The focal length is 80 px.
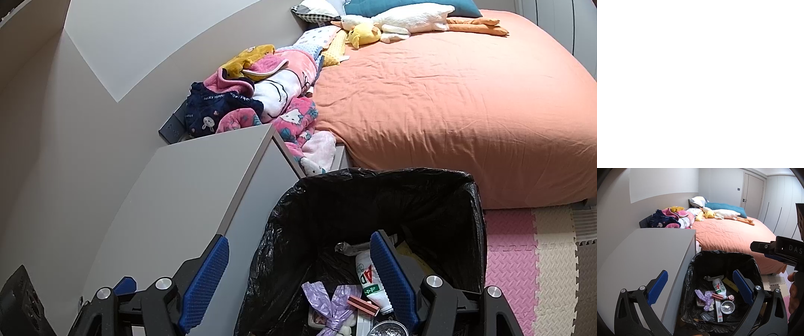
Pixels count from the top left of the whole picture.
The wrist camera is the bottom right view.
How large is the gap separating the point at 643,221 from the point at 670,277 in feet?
2.012

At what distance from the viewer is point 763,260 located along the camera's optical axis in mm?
808

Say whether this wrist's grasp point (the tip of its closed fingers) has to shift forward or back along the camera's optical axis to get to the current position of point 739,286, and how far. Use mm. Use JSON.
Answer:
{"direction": "back", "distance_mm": 44}

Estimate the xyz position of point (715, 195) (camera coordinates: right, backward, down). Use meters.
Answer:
(0.505, -2.262, -1.940)

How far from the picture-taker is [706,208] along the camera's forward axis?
1507 millimetres

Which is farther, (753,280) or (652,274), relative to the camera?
(753,280)

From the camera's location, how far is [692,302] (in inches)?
13.93

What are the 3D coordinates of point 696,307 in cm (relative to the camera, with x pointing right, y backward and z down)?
(-2.7, -37.7, 33.0)

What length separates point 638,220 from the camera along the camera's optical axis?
0.471 metres

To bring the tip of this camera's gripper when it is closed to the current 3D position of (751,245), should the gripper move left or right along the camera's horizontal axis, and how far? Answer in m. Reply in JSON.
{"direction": "right", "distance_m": 0.094}

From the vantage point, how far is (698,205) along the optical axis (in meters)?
1.602

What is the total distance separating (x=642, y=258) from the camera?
256 millimetres

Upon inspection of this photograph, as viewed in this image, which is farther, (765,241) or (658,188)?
(765,241)

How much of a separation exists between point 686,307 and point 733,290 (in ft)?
1.135

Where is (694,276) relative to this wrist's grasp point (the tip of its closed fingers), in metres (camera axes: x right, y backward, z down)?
(-0.031, -0.255, 0.095)

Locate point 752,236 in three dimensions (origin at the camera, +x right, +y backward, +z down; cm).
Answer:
(73.9, -97.1, -20.1)

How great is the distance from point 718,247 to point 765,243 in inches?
29.06

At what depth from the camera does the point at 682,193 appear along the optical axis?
45.42 inches

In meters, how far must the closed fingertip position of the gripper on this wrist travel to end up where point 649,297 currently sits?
0.090

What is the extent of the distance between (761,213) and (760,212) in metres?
0.067

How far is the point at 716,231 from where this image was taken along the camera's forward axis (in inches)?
40.52

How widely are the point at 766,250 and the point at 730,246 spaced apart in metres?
0.757

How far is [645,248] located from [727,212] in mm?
1541

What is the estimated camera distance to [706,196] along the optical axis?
7.632 feet

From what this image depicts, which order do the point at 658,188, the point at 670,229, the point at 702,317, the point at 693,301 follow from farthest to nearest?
the point at 658,188, the point at 670,229, the point at 693,301, the point at 702,317

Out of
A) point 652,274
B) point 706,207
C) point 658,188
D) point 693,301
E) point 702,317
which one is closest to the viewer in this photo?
point 652,274
